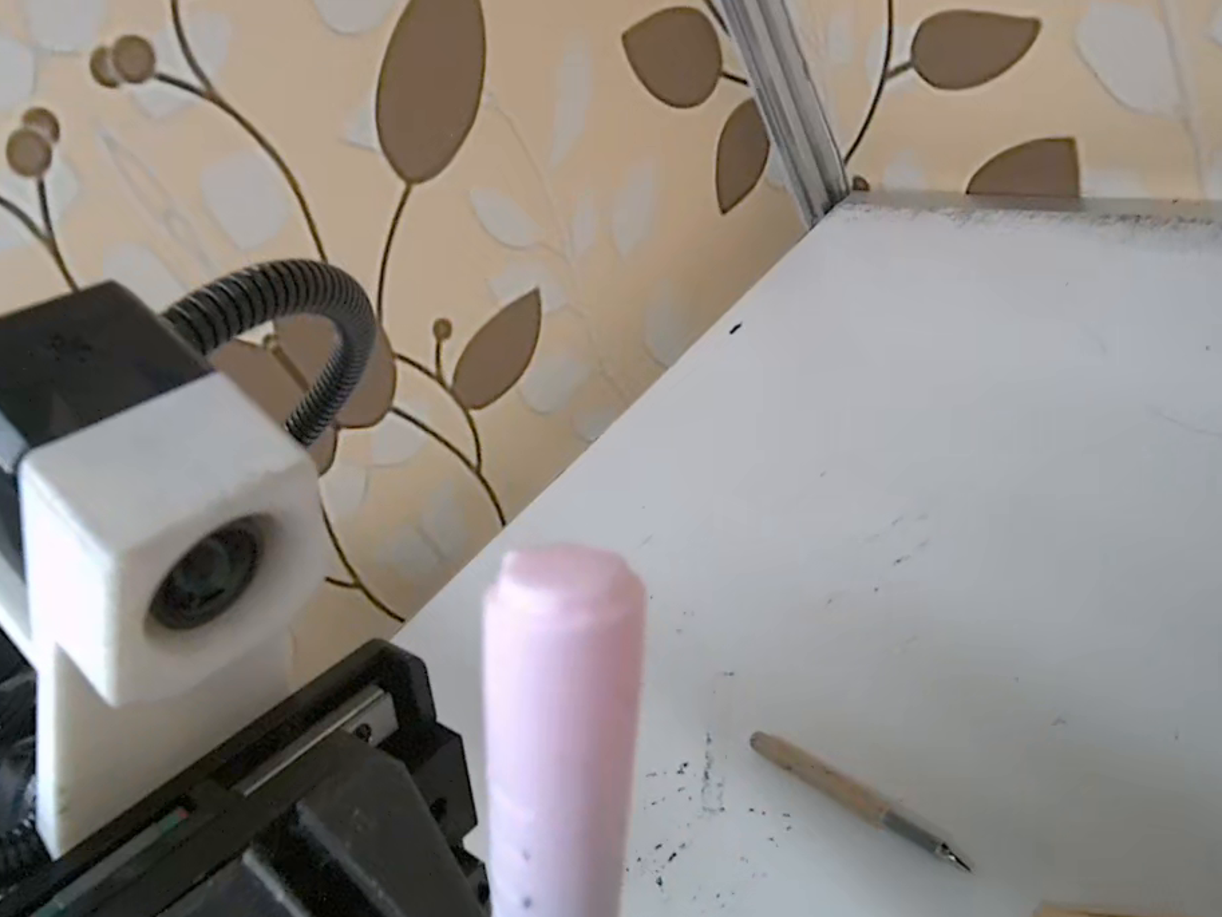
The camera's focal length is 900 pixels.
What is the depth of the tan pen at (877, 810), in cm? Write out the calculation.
True size: about 11.6 cm
Endpoints: (753, 735), (971, 866)
Size in pixels = sqrt((971 - 753)^2 + (866 - 735)^2) = 254 px
Distance from the camera = focal length * true size / size in pixels = 900 * 11.6 / 254 = 41.1 cm
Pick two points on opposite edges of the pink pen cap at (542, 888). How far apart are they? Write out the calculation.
True size: about 1.3 cm
Endpoints: (490, 886), (621, 892)
Size in pixels = sqrt((621 - 490)^2 + (892 - 886)^2) = 131 px
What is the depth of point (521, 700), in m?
0.08
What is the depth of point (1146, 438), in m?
0.46
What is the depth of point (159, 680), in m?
0.12
